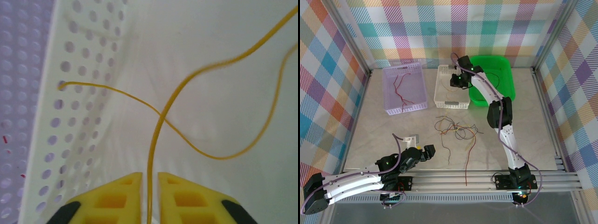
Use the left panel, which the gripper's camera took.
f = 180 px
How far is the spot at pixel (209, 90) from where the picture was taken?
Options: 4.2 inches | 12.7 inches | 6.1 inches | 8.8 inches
6.1 inches
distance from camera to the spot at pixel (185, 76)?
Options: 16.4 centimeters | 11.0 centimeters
16.4 centimeters
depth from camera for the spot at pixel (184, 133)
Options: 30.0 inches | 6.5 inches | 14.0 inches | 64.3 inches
6.5 inches
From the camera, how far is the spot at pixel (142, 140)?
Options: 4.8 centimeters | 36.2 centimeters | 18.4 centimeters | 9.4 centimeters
18.4 centimeters
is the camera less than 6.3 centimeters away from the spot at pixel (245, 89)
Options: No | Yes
No
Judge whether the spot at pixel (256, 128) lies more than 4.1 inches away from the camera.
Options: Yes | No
Yes
